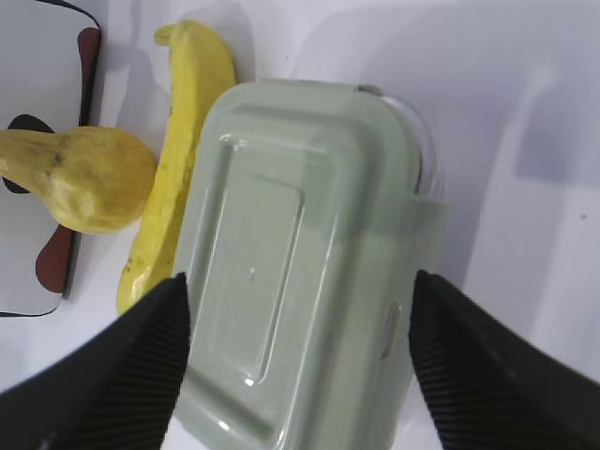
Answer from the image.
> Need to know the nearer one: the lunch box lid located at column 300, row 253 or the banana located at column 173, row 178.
lunch box lid
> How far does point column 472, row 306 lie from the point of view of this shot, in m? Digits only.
0.099
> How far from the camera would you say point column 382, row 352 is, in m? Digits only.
0.150
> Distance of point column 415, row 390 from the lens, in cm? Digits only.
19.6
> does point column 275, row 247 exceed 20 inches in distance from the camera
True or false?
false
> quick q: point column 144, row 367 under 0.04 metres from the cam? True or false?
false
